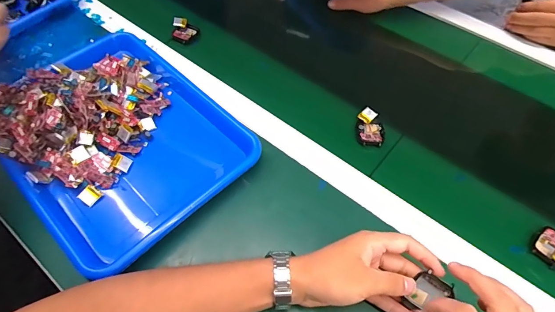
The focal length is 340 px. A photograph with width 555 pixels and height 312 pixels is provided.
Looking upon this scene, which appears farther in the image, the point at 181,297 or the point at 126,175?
the point at 126,175

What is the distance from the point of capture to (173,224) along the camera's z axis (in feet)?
1.238

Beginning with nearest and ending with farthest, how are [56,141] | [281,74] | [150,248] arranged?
[150,248] → [56,141] → [281,74]

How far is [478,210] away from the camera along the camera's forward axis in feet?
1.449

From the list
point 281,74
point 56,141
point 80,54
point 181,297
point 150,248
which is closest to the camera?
point 181,297

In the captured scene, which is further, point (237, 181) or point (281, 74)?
point (281, 74)

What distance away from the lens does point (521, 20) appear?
0.621 m

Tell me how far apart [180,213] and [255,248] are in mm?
99

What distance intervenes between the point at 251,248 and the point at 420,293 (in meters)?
0.189

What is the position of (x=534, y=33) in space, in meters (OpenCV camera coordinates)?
(0.444, -0.211, 0.618)

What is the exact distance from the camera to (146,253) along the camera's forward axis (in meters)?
0.362

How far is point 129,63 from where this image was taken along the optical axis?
50.2 cm

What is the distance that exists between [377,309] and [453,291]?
78 mm

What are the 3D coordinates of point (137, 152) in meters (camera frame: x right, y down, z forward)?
(-0.183, -0.004, 0.446)

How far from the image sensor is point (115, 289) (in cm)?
30.3

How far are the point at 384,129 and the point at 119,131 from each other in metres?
0.360

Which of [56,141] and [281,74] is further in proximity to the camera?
[281,74]

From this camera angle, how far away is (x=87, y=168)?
411 mm

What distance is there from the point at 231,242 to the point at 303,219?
0.304 feet

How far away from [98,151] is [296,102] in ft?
2.365

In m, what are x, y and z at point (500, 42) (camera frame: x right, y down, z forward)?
(0.402, -0.205, 0.642)

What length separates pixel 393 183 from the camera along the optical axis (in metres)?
0.466

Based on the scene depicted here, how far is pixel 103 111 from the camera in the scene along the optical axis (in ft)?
1.457
